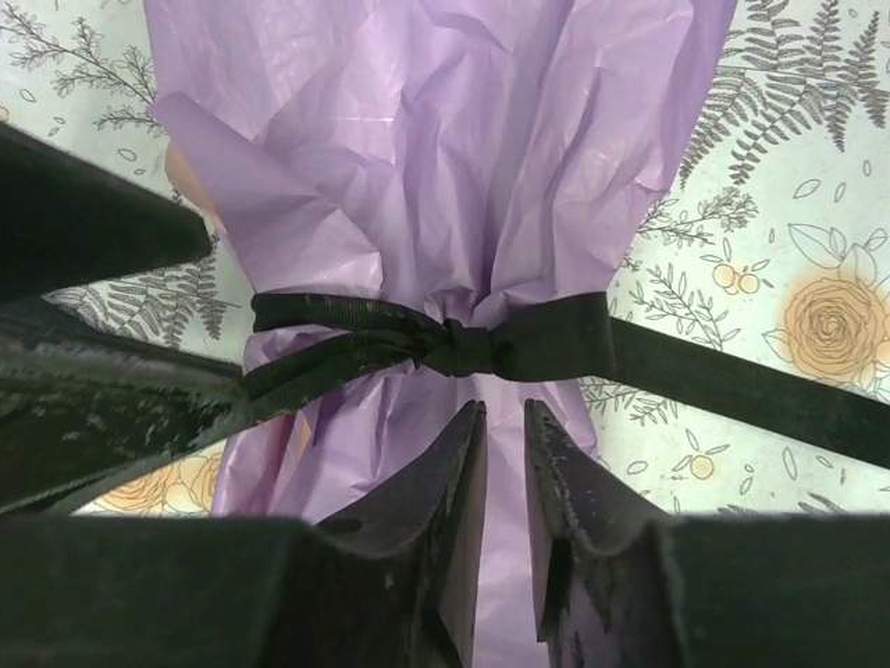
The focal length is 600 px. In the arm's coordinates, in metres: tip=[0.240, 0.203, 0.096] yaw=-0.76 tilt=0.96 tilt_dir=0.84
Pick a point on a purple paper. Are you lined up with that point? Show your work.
Purple paper: pixel (430, 142)
Where the gripper would land, going straight down: (511, 408)
Offset right in the picture ~ -0.027 m
Offset up in the picture ~ 0.088 m
Picture right, in the arm's axes = (cos(yaw), sin(yaw)) = (cos(-0.76), sin(-0.76)) = (0.725, -0.689)
Picture up, in the arm's axes = (-sin(yaw), cos(yaw)) = (0.689, 0.725)
Move = offset right * picture right + offset up * picture up = -0.027 * (0.725, -0.689) + 0.088 * (0.689, 0.725) = (0.041, 0.082) m
Goal = tip + move = (0.240, 0.203) + (0.041, 0.082) = (0.281, 0.285) m
Length of the move = sqrt(0.041**2 + 0.082**2) = 0.092 m
Lined up (within 0.02 m)? 0.092 >= 0.02, so no
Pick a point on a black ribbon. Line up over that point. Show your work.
Black ribbon: pixel (561, 341)
Where the gripper would land, going straight down: (511, 408)
Offset right in the picture ~ 0.015 m
Offset up in the picture ~ 0.020 m
Picture right, in the arm's axes = (cos(yaw), sin(yaw)) = (cos(-0.76), sin(-0.76)) = (0.725, -0.689)
Picture up, in the arm's axes = (-sin(yaw), cos(yaw)) = (0.689, 0.725)
Move = offset right * picture right + offset up * picture up = 0.015 * (0.725, -0.689) + 0.020 * (0.689, 0.725) = (0.025, 0.004) m
Goal = tip + move = (0.240, 0.203) + (0.025, 0.004) = (0.265, 0.207) m
Length of the move = sqrt(0.025**2 + 0.004**2) = 0.025 m
Lined up before the move (within 0.02 m)? 0.025 >= 0.02, so no
